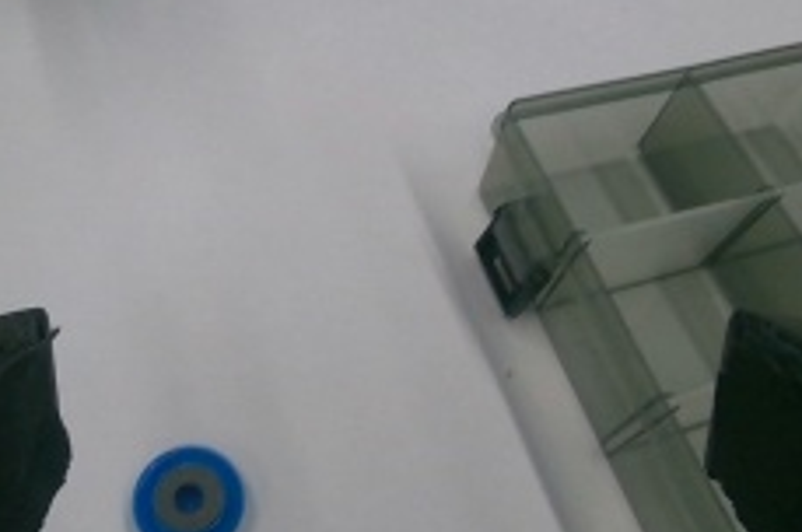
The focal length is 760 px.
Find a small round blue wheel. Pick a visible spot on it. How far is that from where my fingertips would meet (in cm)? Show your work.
Where the fingertips would meet: at (374, 338), depth ~ 11.2 cm
Small round blue wheel: at (187, 488), depth ~ 20.1 cm
Forward = object depth - fingertip depth = 20.1 - 11.2 = 8.9 cm
Right of the fingertips ~ -4.2 cm
Down from the fingertips ~ 4.5 cm
Distance = sqrt(forward**2 + right**2 + down**2) = sqrt(8.9**2 + (-4.2)**2 + 4.5**2) = 10.8 cm
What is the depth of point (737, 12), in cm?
31.4
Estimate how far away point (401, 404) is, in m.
0.223
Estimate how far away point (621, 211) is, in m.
0.259
